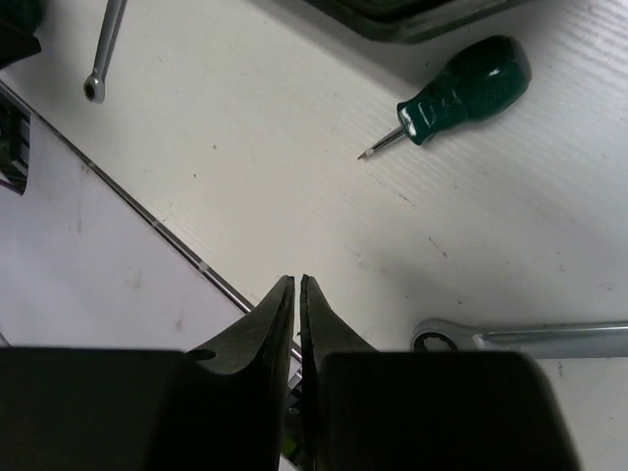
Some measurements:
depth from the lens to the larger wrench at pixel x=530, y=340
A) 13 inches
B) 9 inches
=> B) 9 inches
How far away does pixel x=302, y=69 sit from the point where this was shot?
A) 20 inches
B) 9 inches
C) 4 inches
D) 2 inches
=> B) 9 inches
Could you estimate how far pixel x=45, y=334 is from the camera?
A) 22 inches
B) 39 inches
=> A) 22 inches
